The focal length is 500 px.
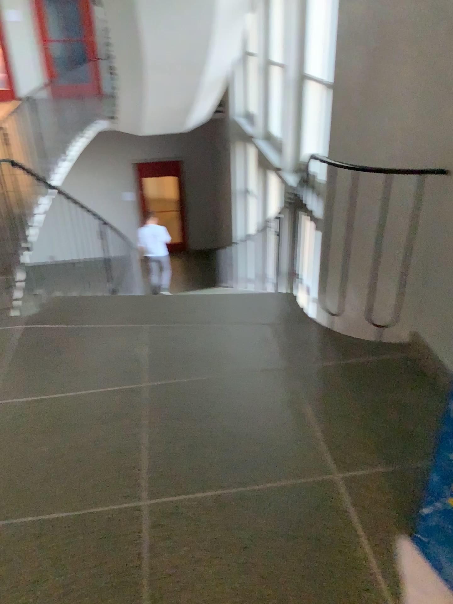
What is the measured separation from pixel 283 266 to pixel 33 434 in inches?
120

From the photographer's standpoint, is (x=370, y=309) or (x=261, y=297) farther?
(x=261, y=297)

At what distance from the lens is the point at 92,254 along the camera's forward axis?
3740 millimetres

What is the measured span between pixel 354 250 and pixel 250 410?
1.52 m

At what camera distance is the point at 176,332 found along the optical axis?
282 cm

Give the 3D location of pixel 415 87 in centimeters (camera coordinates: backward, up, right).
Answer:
(-247, 103, 94)

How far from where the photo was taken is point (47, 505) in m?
1.83

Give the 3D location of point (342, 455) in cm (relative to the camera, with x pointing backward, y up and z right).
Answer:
(-199, -64, 46)

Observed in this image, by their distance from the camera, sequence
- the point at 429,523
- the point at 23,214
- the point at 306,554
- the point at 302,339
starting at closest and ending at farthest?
the point at 429,523, the point at 306,554, the point at 302,339, the point at 23,214

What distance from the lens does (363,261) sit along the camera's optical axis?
323 cm

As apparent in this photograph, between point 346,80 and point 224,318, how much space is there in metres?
1.63

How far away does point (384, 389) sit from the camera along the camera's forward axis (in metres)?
2.34

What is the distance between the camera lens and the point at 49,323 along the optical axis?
2924mm

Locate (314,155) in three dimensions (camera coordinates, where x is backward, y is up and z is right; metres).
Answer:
(-4.48, 1.25, 0.79)

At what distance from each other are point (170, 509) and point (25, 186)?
3.50 m

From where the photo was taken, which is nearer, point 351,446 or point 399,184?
point 351,446

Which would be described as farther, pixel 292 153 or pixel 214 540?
pixel 292 153

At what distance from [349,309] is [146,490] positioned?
1747 millimetres

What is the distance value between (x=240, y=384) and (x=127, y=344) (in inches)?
27.8

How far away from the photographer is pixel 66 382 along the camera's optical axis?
2.45m

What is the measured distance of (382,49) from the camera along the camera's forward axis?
2.72m

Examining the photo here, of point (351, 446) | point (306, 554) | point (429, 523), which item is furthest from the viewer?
point (351, 446)

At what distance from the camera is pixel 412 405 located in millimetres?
2236
